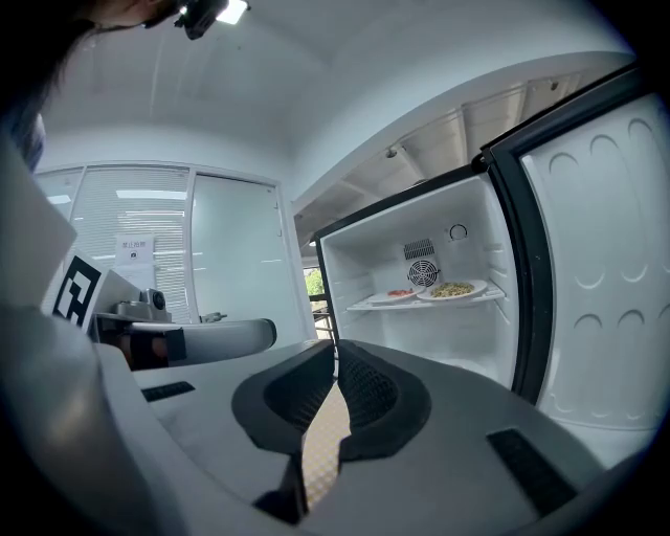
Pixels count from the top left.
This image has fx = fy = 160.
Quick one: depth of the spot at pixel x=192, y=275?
Roughly 3 ft.

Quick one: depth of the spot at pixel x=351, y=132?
Roughly 4 ft.

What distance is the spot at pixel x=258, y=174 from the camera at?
Roughly 5 ft.

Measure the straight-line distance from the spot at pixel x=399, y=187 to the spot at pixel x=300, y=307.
Roughly 13 ft.

